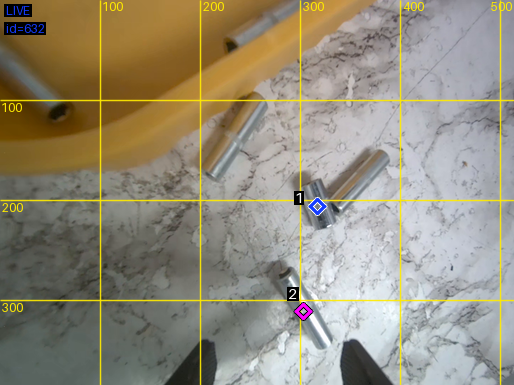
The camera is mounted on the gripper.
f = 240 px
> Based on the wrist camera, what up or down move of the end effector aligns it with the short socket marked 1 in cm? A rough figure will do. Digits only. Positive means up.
3
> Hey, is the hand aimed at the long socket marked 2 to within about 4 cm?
yep
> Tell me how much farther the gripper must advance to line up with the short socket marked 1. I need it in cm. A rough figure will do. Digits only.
6
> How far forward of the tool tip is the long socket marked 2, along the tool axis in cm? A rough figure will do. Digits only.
3
